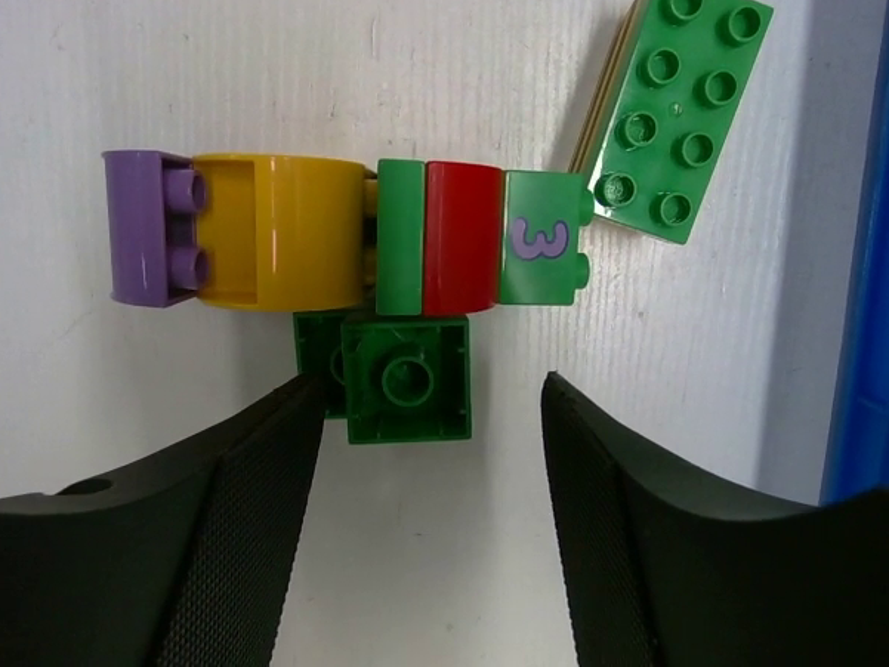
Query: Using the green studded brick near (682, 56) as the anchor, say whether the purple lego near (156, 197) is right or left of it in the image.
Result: left
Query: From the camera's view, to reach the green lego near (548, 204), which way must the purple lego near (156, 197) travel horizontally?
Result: right
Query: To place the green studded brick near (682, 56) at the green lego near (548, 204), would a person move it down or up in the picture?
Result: down
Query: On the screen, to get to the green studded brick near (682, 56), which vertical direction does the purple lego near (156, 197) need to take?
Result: up
